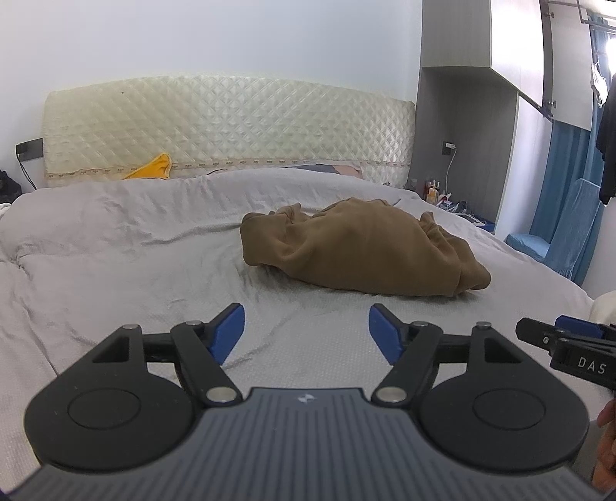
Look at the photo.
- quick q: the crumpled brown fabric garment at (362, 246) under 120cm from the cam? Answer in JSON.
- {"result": true}
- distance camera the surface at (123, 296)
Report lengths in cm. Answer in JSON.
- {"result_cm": 49.0}
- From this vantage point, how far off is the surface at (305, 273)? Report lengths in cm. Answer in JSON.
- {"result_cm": 56.4}
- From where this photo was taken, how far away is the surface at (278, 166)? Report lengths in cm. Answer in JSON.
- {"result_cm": 124.9}
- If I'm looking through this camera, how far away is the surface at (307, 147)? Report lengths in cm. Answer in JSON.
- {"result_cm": 127.7}
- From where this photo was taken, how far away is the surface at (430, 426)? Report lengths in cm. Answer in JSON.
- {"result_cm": 4.8}
